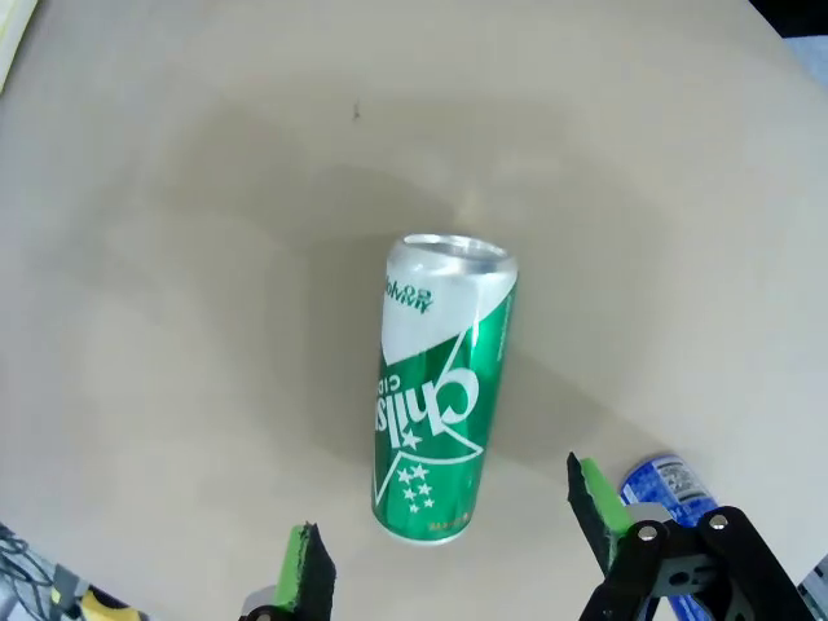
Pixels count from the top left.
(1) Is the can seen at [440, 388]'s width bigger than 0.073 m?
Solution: No
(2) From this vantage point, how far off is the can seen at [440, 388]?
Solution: 17.7 cm
